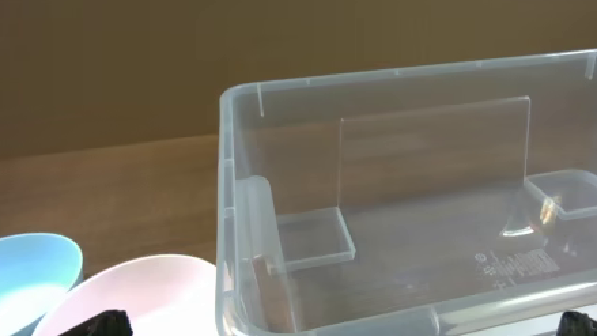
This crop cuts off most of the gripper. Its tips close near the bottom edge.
The estimated depth of the pink bowl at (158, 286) from the camera is 31.1cm.
The left/right gap between the gripper fingers and the pink bowl measures 13.2cm to the left.
